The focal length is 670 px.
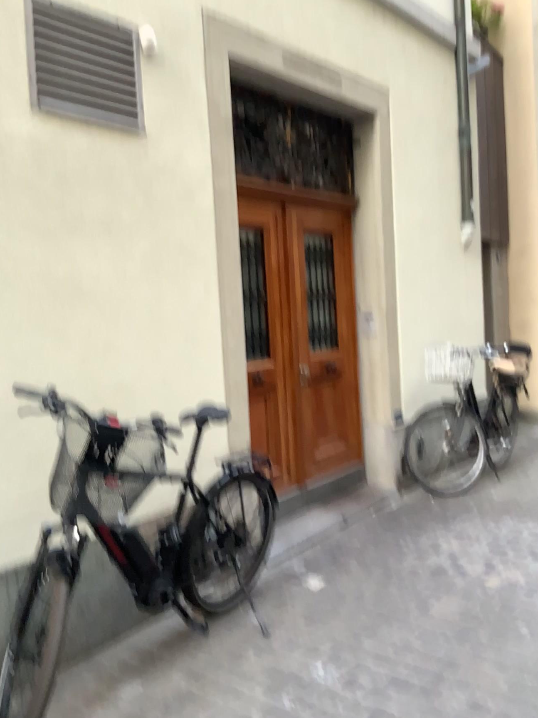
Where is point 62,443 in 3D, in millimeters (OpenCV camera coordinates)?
(-856, 351, 2808)

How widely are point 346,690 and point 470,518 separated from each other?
222 centimetres

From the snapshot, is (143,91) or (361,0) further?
(361,0)

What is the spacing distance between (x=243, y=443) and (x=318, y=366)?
127 cm

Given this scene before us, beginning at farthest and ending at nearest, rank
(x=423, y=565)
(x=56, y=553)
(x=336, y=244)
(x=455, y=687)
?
(x=336, y=244) → (x=423, y=565) → (x=455, y=687) → (x=56, y=553)

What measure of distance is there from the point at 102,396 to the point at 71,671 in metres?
1.13

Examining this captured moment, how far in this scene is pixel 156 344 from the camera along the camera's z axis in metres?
3.25

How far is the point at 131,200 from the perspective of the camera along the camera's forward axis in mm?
3135

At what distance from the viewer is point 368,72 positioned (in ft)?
15.7

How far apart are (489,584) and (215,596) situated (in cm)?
143

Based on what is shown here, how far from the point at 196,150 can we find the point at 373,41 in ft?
7.10

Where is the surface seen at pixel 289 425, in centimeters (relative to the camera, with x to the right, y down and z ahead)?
(14, 45, 457)

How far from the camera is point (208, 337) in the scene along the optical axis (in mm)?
3533

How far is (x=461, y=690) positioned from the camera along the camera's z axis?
2.59 meters

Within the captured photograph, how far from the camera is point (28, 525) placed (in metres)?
2.74

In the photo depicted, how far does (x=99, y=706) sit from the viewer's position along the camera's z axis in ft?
8.45

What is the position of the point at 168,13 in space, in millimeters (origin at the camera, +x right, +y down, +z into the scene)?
(-499, -1712, 3316)

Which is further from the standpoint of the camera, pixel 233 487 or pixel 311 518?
pixel 311 518

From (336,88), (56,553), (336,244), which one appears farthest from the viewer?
(336,244)

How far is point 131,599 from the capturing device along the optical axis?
10.0ft

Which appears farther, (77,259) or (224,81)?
(224,81)

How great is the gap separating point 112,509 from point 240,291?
1434 mm

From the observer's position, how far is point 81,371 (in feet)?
9.62
